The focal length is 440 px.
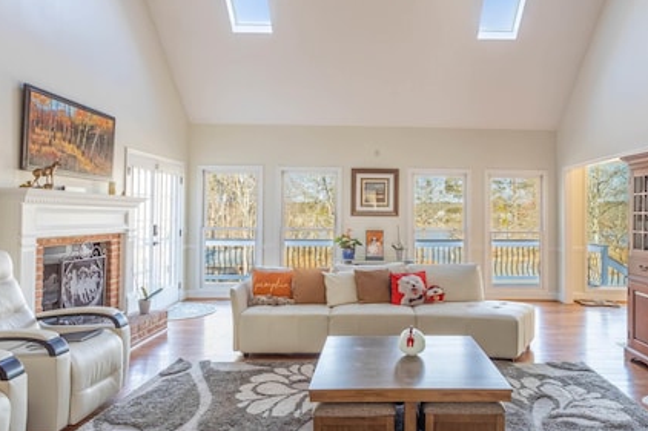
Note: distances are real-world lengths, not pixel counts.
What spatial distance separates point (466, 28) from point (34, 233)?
16.2 ft

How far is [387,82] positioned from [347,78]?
0.56 meters

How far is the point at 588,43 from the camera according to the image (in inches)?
206

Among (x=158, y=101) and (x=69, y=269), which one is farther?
(x=158, y=101)

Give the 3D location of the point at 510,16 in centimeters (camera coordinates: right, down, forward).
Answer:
(241, -257, 529)

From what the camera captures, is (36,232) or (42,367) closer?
(42,367)

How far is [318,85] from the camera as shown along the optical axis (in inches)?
246

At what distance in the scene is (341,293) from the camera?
4215mm

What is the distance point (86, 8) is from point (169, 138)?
2090 millimetres

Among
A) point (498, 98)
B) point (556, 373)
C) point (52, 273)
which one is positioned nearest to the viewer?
point (556, 373)

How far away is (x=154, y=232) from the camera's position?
20.4ft

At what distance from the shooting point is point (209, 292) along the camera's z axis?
7.14m

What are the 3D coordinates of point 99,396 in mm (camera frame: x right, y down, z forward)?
(-1404, 1159, 3064)

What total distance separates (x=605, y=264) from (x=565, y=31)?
368 cm

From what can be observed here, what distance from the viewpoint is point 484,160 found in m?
6.56

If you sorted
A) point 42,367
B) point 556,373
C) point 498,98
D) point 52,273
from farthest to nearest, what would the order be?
point 498,98 > point 52,273 > point 556,373 > point 42,367

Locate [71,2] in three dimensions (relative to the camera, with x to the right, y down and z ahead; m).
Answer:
(-2.29, -1.98, 4.44)

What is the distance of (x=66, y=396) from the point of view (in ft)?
9.16

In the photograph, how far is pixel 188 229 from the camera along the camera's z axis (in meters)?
7.19

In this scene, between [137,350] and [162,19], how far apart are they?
3.98m

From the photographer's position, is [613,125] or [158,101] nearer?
[613,125]

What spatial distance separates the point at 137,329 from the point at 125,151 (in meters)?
2.07

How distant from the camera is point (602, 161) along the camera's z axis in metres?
5.04
